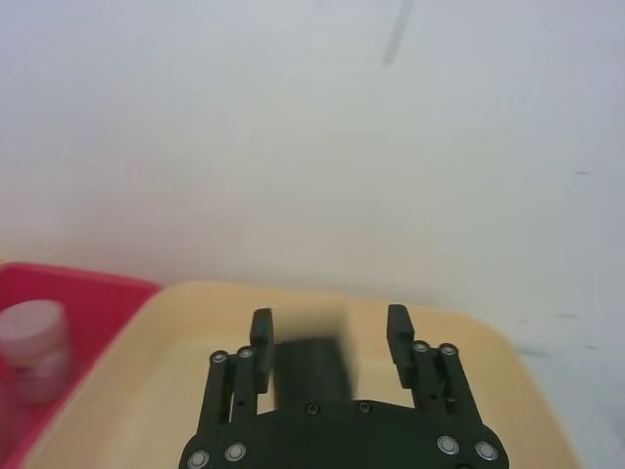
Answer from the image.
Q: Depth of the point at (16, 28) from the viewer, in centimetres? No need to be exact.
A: Roughly 40 centimetres from the viewpoint.
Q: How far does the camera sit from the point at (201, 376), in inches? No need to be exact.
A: 14 inches, roughly.
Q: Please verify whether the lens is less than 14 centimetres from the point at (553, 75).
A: no
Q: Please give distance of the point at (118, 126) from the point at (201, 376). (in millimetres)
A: Around 290 millimetres.
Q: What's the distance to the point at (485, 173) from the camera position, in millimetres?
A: Roughly 380 millimetres from the viewpoint.
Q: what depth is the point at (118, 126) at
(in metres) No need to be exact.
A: It's roughly 0.43 metres from the lens.
